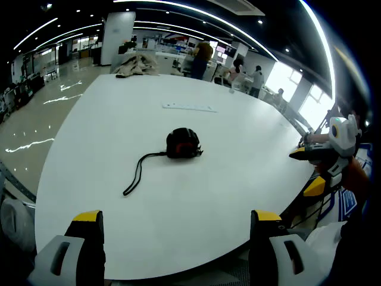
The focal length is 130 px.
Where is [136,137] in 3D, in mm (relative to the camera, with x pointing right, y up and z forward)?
(-147, 43, 380)

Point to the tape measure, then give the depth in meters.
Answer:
[182, 143], 0.320 meters

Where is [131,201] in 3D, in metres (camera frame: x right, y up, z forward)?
(-0.114, -0.113, 0.249)

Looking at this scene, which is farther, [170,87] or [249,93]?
[249,93]

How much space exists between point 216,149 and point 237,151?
9.4 cm

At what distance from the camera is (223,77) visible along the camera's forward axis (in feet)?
9.06

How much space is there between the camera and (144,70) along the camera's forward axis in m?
0.86

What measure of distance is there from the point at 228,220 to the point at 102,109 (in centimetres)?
59.8

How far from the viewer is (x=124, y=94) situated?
54.9 centimetres

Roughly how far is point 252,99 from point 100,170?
1.52 m

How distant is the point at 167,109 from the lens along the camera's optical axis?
1.749ft

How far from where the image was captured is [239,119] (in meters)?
0.69

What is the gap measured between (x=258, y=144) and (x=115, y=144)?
0.62 meters

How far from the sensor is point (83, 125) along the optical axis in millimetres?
351

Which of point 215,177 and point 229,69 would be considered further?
point 229,69

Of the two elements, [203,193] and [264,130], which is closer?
[203,193]

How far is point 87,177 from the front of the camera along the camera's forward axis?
0.25 metres

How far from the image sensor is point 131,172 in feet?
0.98
